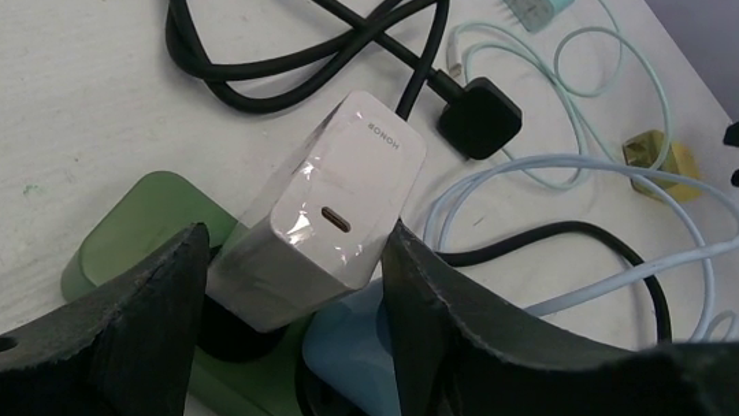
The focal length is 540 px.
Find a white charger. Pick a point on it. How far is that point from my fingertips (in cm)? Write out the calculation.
Where the fingertips would meet: at (295, 233), depth ~ 14.8 cm
White charger: at (337, 210), depth ~ 12.8 cm
Ahead = object depth - fingertip depth = 12.8 - 14.8 = -2.0 cm
Right of the fingertips ~ 1.1 cm
Down from the fingertips ~ -0.9 cm
Distance = sqrt(ahead**2 + right**2 + down**2) = sqrt((-2.0)**2 + 1.1**2 + (-0.9)**2) = 2.5 cm
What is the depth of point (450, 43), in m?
0.33
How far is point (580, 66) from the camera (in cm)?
40.8
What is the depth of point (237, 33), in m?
0.25
